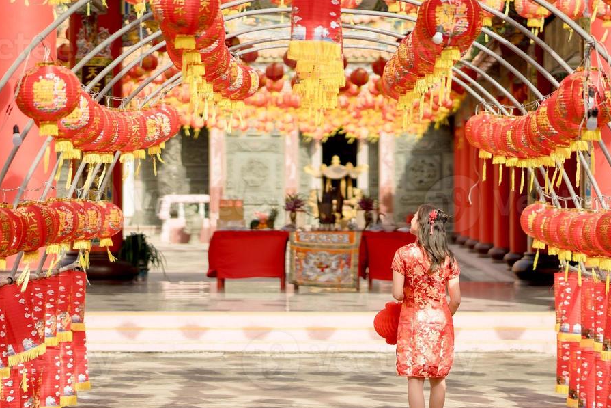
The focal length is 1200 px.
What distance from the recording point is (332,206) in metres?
16.6

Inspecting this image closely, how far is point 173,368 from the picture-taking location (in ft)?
34.3

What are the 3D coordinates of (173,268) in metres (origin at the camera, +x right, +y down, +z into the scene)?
(-2.27, 1.10, 20.57)

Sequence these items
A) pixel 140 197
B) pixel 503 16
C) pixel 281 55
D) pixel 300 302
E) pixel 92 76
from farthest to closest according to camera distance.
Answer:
pixel 140 197 → pixel 281 55 → pixel 92 76 → pixel 300 302 → pixel 503 16

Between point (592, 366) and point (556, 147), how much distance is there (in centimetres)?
144

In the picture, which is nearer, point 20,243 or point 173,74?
point 20,243

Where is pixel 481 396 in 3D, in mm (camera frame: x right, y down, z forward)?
(1296, 1416, 8783)

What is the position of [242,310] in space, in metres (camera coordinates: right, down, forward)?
(-0.67, 1.13, 12.72)

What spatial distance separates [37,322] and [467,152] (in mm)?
20260

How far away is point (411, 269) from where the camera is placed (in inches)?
258

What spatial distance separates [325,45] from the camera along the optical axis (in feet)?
22.1

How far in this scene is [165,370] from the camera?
1031cm

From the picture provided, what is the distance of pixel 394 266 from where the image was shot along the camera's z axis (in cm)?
654

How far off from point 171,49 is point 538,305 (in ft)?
25.9

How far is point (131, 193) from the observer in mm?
30824

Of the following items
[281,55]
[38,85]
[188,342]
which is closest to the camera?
[38,85]

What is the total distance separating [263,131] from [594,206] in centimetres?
1685

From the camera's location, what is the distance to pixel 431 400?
651 centimetres

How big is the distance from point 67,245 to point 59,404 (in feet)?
3.55

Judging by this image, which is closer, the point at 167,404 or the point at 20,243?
the point at 20,243

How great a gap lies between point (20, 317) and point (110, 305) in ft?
22.4

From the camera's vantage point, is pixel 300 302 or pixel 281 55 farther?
pixel 281 55

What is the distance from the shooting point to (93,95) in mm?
7493
